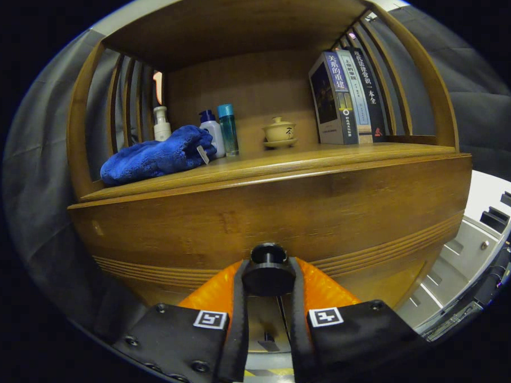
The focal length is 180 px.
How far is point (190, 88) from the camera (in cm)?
45.8
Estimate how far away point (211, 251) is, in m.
0.155
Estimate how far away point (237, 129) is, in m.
0.505
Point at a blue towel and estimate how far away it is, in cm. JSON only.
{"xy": [149, 159], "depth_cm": 21.4}
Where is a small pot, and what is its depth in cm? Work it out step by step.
Position in the image: (280, 130)
Opposite edges: (264, 130), (294, 126)
Span in the image = √((294 - 264)² + (130 - 126)²) = 30 px
Physical span ≈ 7.3 cm
Depth = focal length · physical span / span in the image = 180 · 7.3 / 30 = 43.8 cm
